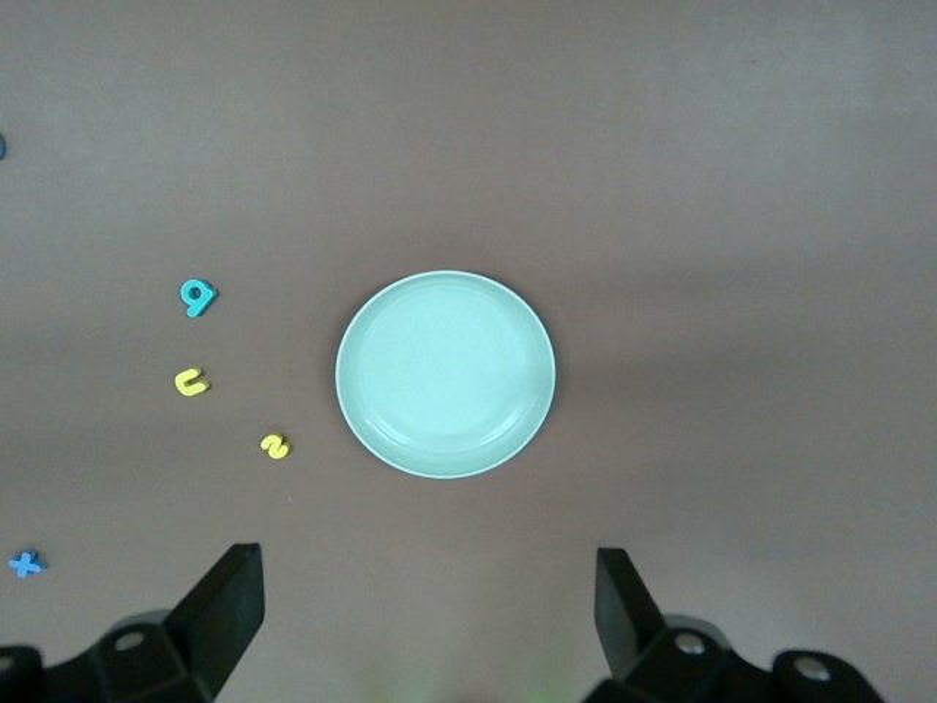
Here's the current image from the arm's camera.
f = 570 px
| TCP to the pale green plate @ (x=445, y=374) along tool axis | 374 mm |
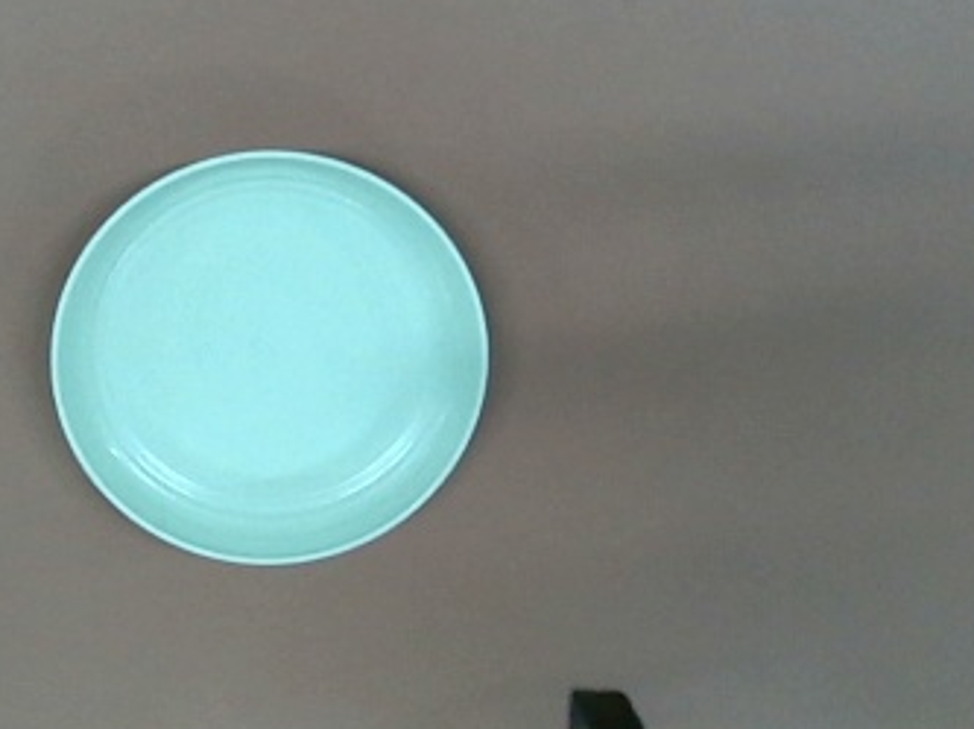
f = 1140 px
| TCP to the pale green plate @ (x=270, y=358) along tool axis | 376 mm |
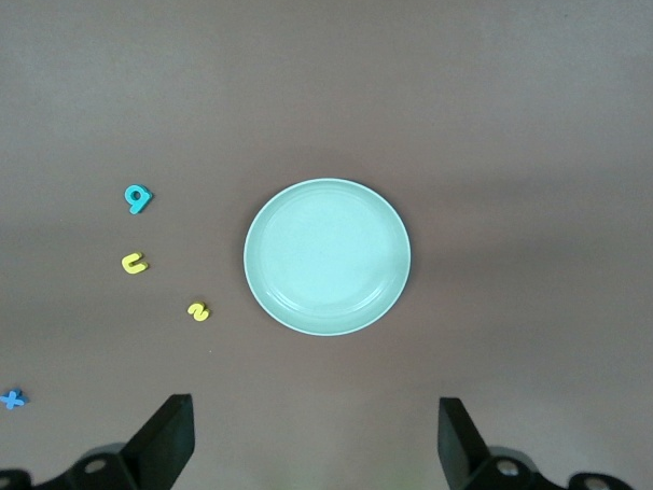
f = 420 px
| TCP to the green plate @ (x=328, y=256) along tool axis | 360 mm |
